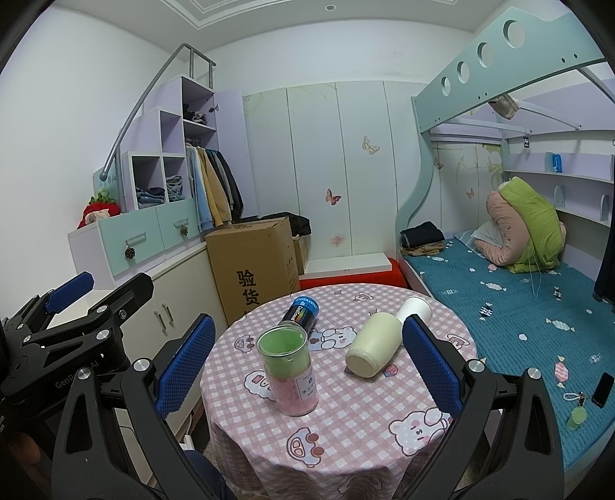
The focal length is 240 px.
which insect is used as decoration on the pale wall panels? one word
butterfly
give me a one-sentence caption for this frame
Robot grippers reach toward cups and a can on a round table beside a bed.
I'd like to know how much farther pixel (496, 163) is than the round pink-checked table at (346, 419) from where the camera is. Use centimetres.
Approx. 126 centimetres.
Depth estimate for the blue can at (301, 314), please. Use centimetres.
Approx. 49 centimetres.
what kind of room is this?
a bedroom
